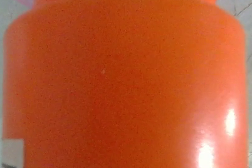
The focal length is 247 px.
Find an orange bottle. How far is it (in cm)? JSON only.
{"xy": [129, 125], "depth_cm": 4.4}
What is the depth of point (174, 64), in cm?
4.5
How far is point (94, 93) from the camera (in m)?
0.044
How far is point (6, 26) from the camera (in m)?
0.114
